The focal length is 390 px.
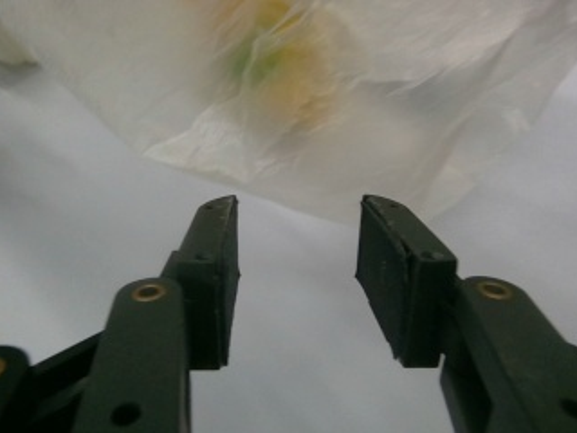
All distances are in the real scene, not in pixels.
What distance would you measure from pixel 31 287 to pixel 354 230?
0.667 feet

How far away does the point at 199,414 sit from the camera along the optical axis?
7.13 inches

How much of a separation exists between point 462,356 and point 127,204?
9.54 inches

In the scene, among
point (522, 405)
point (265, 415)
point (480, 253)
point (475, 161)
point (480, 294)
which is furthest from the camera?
point (475, 161)

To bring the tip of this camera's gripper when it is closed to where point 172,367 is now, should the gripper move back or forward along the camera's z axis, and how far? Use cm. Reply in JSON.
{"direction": "back", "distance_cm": 5.8}

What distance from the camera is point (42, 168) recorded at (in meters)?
0.30

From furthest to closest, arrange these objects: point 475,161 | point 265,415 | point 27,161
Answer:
point 27,161 > point 475,161 > point 265,415

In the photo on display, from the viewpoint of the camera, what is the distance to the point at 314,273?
211 mm

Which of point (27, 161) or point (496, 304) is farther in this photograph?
point (27, 161)

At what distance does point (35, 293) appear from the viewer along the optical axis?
23.7cm

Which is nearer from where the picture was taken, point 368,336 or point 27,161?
point 368,336

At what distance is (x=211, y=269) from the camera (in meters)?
0.08

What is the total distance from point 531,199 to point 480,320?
18.0 cm

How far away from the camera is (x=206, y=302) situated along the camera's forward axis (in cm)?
7.6

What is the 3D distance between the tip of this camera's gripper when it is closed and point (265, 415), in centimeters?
10.5

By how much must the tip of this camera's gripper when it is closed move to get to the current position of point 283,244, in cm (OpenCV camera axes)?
(-0.8, 0.8, 11.2)

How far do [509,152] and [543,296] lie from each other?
0.09 metres

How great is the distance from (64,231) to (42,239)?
16 mm

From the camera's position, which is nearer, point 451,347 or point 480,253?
point 451,347

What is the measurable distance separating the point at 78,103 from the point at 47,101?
0.04m

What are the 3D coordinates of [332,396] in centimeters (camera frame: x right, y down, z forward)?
(2.0, 8.1, 17.5)

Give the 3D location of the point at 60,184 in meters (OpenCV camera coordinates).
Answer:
(-0.172, -0.024, 0.288)

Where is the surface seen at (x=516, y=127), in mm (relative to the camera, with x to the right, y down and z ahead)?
(136, -53, 236)

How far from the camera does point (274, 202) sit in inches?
9.47

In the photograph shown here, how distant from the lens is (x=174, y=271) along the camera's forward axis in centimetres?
7.7

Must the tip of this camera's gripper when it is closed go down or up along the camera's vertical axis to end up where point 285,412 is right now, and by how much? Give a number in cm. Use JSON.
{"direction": "down", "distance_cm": 7.9}

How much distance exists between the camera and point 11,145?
329mm
